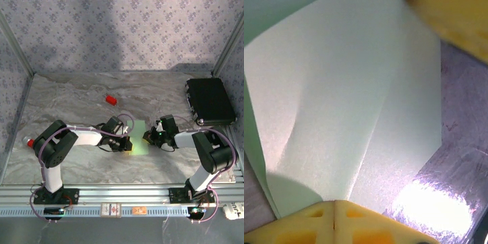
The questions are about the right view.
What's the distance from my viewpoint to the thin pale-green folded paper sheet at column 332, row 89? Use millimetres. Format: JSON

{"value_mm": 80}

